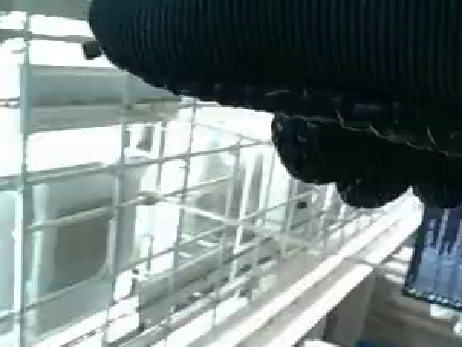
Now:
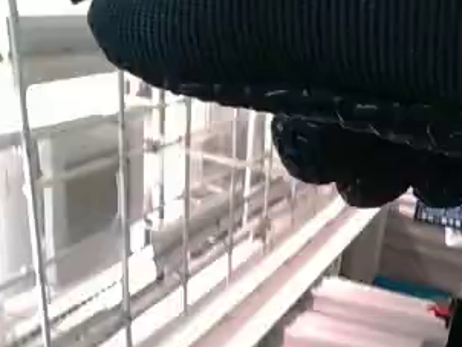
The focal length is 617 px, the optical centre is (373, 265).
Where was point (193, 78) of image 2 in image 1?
on the gripper
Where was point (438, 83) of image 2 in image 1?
on the gripper
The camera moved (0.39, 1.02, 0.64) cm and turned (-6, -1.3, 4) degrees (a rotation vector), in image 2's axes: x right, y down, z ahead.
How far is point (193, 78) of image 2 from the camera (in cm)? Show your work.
Match in image 1: it moves with the camera, so can't triangulate
Depth by eye: about 7.7 cm
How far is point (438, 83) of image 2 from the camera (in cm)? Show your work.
Match in image 1: it moves with the camera, so can't triangulate
Depth by eye: about 6.6 cm
